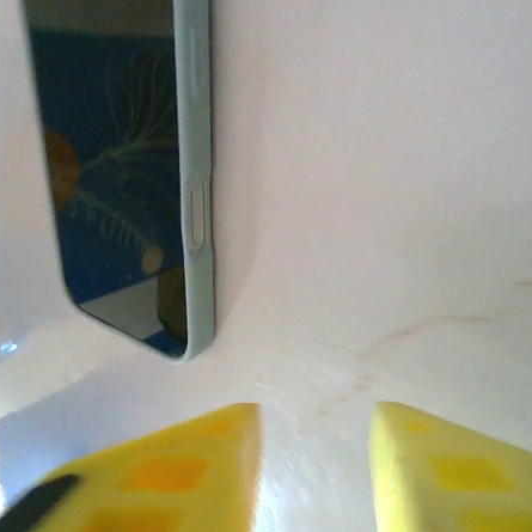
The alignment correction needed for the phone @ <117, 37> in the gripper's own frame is 56 mm to the left and 69 mm up.
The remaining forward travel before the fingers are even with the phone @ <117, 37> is 76 mm.
